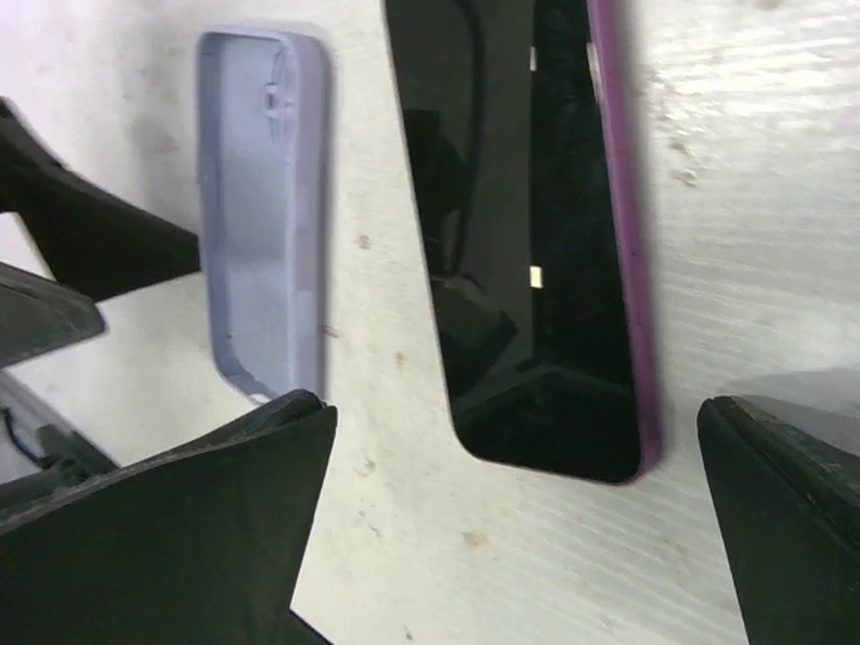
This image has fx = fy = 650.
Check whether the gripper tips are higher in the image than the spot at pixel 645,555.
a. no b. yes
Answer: b
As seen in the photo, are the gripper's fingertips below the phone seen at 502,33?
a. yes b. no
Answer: a
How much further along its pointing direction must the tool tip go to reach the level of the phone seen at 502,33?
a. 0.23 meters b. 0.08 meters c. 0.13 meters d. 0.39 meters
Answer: b
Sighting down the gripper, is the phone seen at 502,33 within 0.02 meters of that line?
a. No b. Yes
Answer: a
